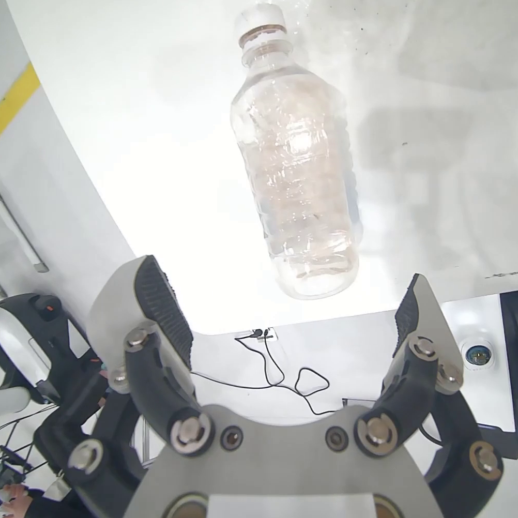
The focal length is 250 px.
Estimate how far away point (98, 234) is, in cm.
110.2
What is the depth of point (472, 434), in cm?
6.5
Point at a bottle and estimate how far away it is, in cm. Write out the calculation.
Location: (296, 160)
Edge pixels: (255, 4), (340, 292)
Apparent size = sqrt((340 - 255)**2 + (292 - 4)**2) = 300 px
True size ~ 18.3 cm
Distance = focal length * true size / apparent size = 250 * 18.3 / 300 = 15.2 cm
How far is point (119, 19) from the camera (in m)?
0.183
